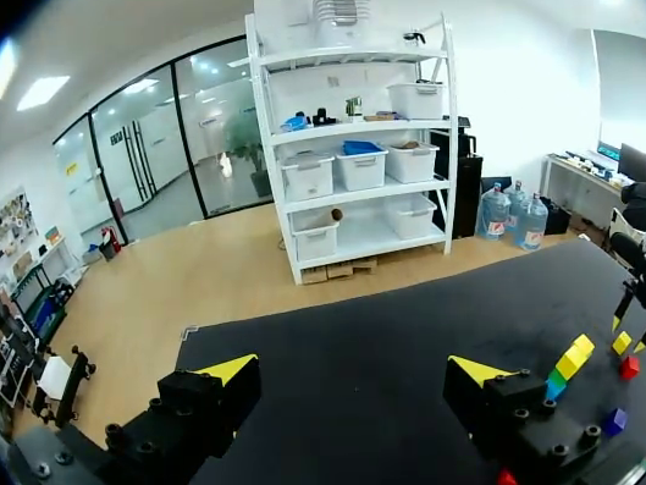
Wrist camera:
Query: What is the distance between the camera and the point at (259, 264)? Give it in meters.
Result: 1.98 m
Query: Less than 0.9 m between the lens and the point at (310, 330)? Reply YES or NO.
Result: YES
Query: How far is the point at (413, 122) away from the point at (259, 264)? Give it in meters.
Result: 1.49 m
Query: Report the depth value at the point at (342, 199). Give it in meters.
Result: 1.47 m
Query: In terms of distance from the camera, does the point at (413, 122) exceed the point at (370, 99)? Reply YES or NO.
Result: NO
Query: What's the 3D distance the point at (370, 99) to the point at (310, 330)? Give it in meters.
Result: 1.70 m
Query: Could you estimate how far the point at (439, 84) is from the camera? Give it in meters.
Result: 1.15 m
